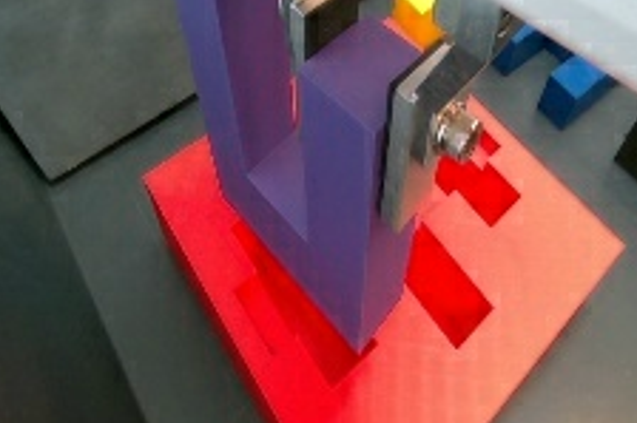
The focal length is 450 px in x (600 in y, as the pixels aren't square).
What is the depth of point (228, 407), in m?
0.287
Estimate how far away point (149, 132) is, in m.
0.390
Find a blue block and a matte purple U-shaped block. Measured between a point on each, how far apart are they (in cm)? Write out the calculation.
Blue block: at (575, 86), depth ≈ 39.4 cm
Matte purple U-shaped block: at (308, 191), depth ≈ 16.5 cm
Difference across the image ≈ 24.4 cm
Depth difference = 39.4 - 16.5 = 22.9 cm
Distance = sqrt(difference across the image^2 + depth difference^2) = sqrt(24.4^2 + 22.9^2) = 33.5 cm
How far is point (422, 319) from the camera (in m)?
0.262
